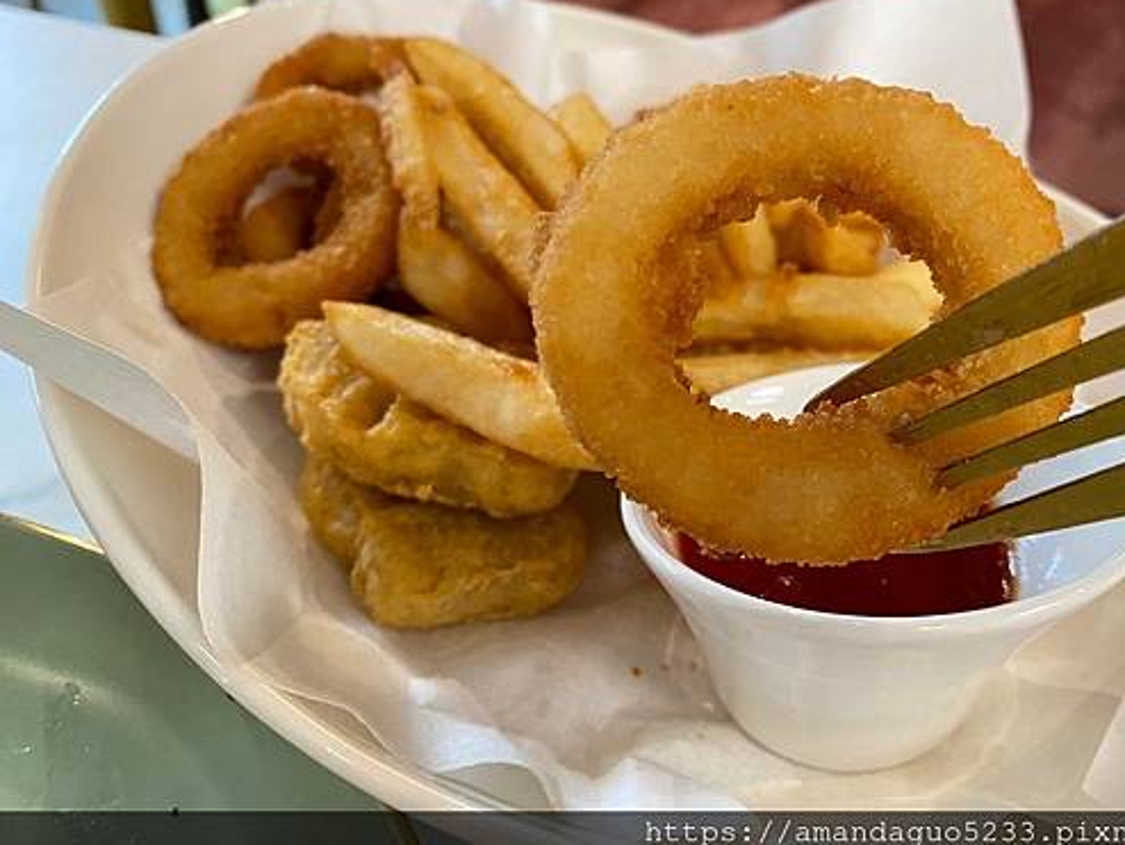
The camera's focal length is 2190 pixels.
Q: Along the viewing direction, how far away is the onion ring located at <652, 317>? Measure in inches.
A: approx. 12.2 in
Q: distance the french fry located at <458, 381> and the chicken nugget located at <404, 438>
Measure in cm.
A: approx. 1.5 cm
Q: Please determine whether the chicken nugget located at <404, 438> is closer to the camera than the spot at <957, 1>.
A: yes
